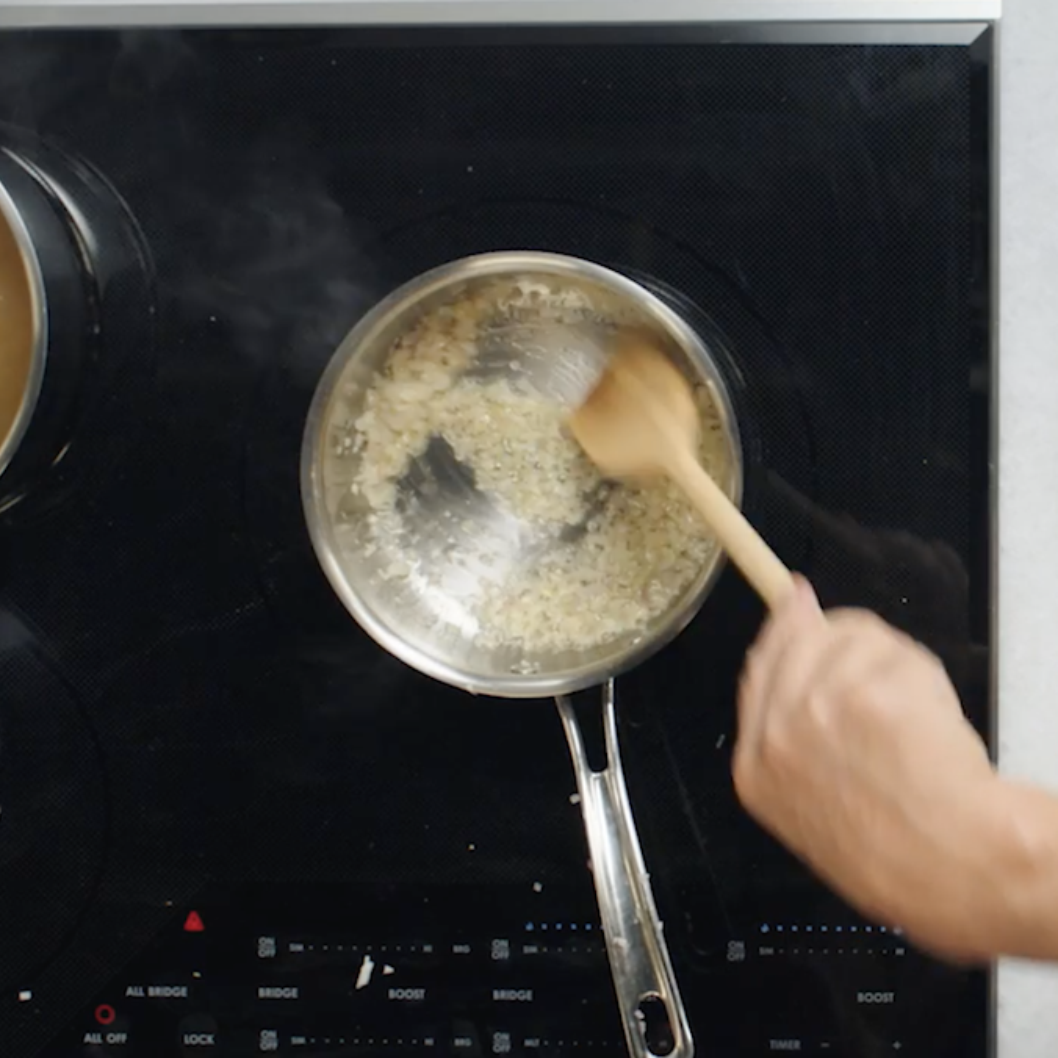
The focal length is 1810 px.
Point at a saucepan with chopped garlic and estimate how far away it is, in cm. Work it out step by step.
Pixel: (503, 481)
Edge pixels: (431, 271), (573, 689)
Size in pixels = sqrt((573 - 431)**2 + (689 - 271)**2) = 441 px
True size ~ 18.1 cm
Distance from the camera = focal length * true size / size in pixels = 1810 * 18.1 / 441 = 74.3 cm
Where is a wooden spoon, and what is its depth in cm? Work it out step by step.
Pixel: (665, 446)
Edge pixels: (604, 368), (784, 601)
Size in pixels = sqrt((784 - 604)**2 + (601 - 368)**2) = 294 px
True size ~ 11.7 cm
Distance from the camera = focal length * true size / size in pixels = 1810 * 11.7 / 294 = 72.0 cm
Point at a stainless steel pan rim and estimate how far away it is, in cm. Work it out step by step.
Pixel: (384, 337)
Edge pixels: (482, 254), (515, 698)
Size in pixels = sqrt((515 - 482)**2 + (698 - 254)**2) = 445 px
True size ~ 17.2 cm
Distance from the camera = focal length * true size / size in pixels = 1810 * 17.2 / 445 = 70.0 cm
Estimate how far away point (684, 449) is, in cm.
70.5
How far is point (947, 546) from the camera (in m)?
0.74
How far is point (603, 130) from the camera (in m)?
0.74
